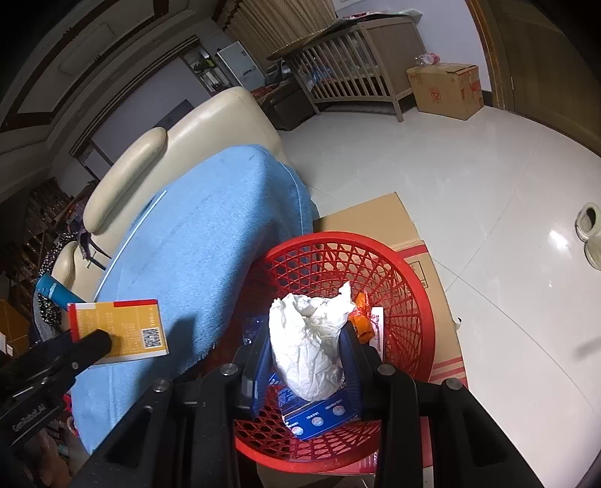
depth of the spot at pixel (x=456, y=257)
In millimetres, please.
714
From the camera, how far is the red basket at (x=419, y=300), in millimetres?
166
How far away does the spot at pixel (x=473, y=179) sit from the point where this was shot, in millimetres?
848
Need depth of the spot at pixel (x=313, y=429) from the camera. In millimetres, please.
186
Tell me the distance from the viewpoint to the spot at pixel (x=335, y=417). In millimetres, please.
186
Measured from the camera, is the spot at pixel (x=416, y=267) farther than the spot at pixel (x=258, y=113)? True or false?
False
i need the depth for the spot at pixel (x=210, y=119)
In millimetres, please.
690
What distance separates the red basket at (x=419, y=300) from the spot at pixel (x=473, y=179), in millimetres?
1095
